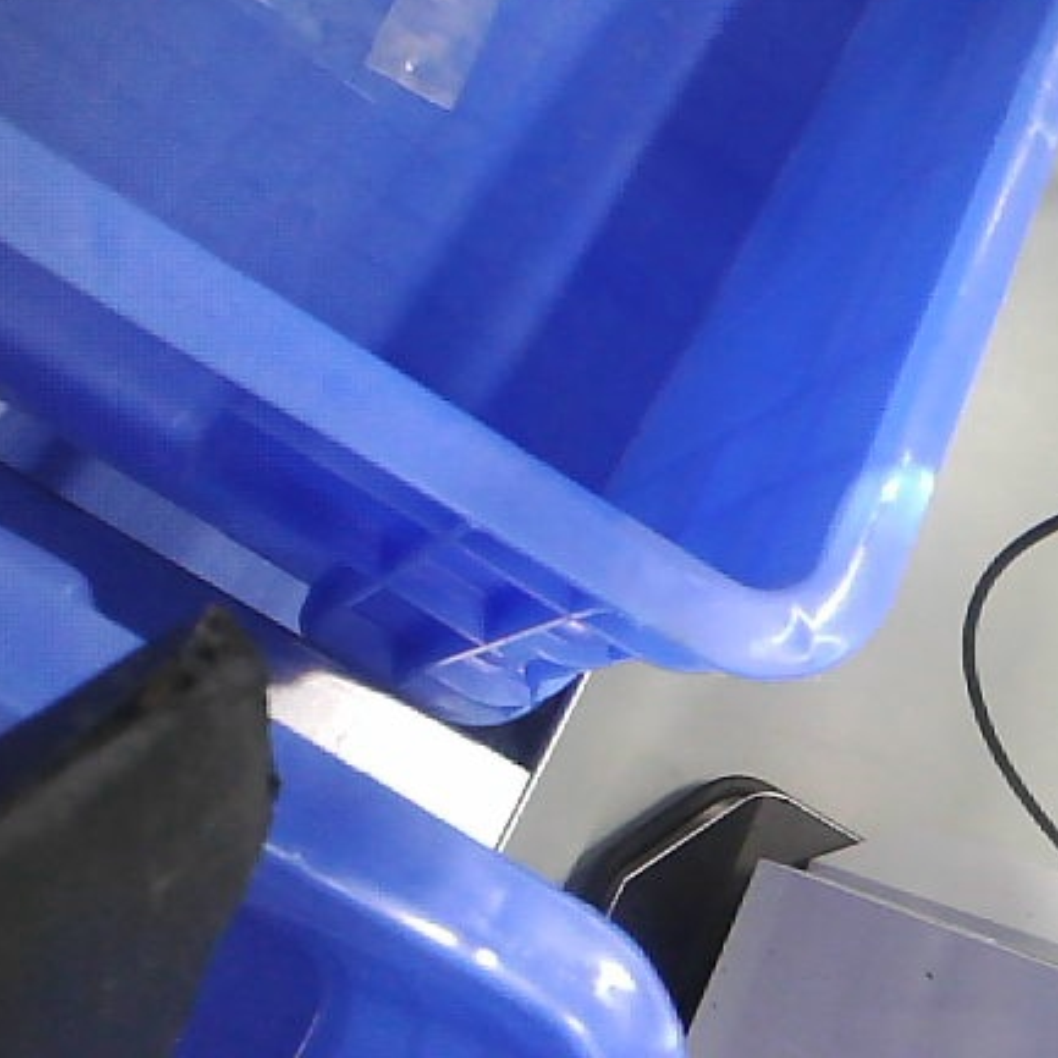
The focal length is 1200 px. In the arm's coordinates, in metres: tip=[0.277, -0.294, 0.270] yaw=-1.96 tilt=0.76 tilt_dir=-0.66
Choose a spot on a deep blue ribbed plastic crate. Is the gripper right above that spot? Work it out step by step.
Deep blue ribbed plastic crate: pixel (524, 252)
Where the gripper would land: (445, 839)
Gap right in the image ≈ 0.007 m
Gap up in the image ≈ 0.166 m
Image right, in the arm's axes = (cos(yaw), sin(yaw)) = (cos(-1.96), sin(-1.96)) = (-0.379, -0.925)
Image up, in the arm's axes = (-sin(yaw), cos(yaw)) = (0.925, -0.379)
Move = gap right × image right + gap up × image up = 0.007 × (-0.379, -0.925) + 0.166 × (0.925, -0.379) = (0.151, -0.069) m
Goal = tip + move = (0.277, -0.294) + (0.151, -0.069) = (0.428, -0.363) m
Length of the move = √(0.151² + (-0.069)²) = 0.166 m
Lined up (within 0.02 m)? 0.166 ≥ 0.02, so no
